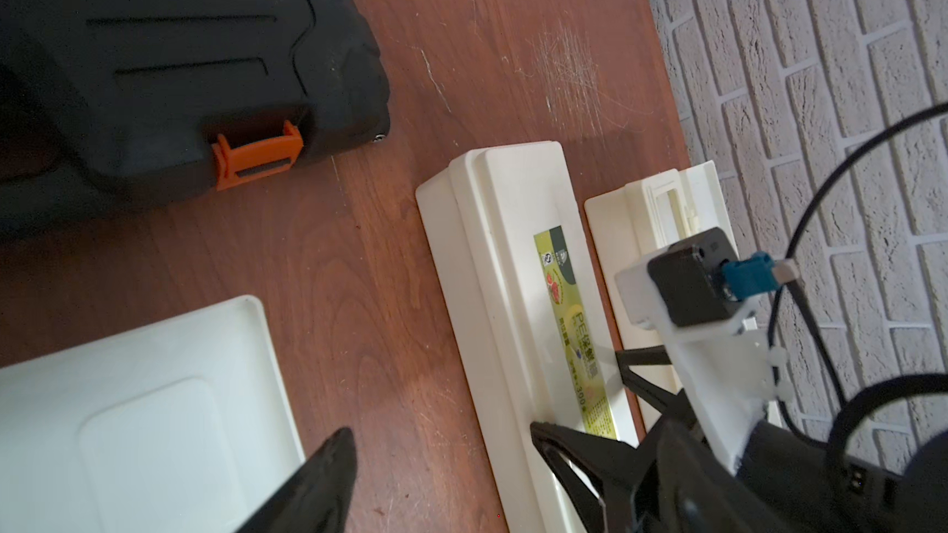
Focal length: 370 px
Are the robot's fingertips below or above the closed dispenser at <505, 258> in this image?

The robot's fingertips appear below the closed dispenser at <505, 258> in the image.

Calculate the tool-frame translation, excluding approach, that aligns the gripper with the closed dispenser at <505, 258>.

You'd move 0.5 cm left and 3.3 cm down.

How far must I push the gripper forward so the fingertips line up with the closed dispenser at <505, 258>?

The closed dispenser at <505, 258> is 13.1 cm ahead.

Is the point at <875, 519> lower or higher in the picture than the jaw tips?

The point at <875, 519> is lower in the picture.

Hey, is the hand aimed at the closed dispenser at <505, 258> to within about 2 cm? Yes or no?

No

